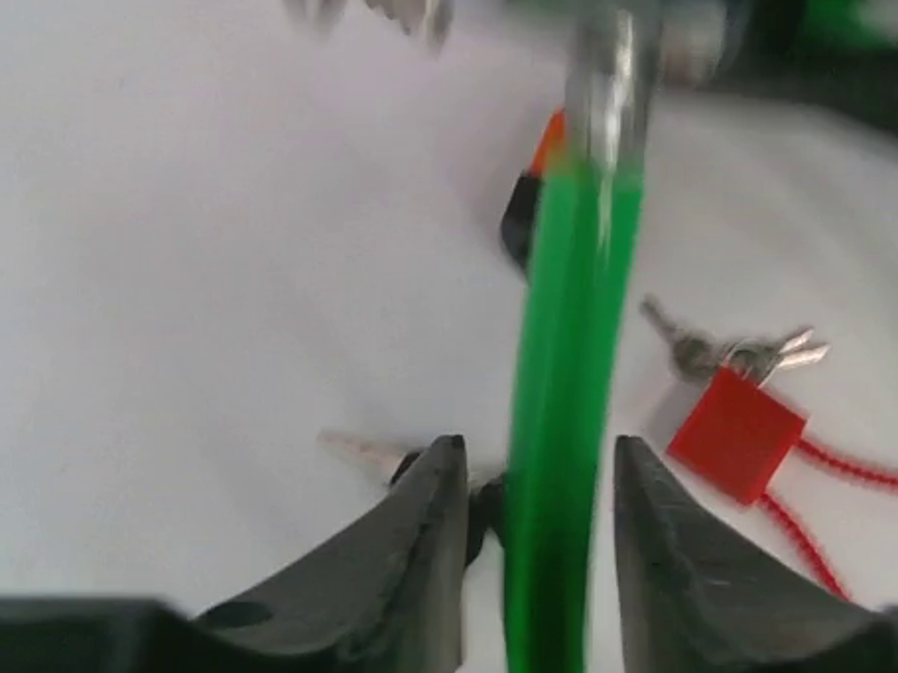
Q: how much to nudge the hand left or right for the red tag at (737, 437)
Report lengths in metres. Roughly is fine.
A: right: 0.06
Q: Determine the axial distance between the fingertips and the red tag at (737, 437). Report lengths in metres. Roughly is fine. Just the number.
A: 0.06
